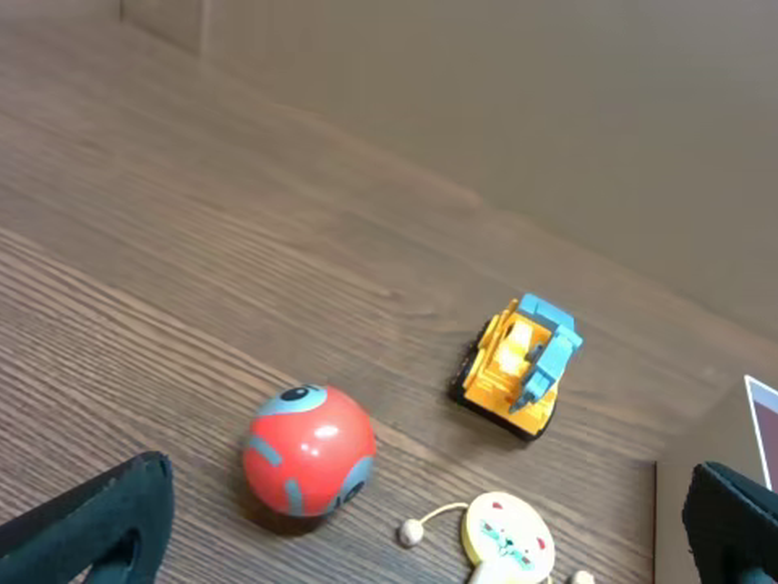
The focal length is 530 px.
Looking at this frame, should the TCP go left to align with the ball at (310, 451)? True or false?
True.
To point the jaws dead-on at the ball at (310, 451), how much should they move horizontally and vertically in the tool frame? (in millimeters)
left by 53, down by 85
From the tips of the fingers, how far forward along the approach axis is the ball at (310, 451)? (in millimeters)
99
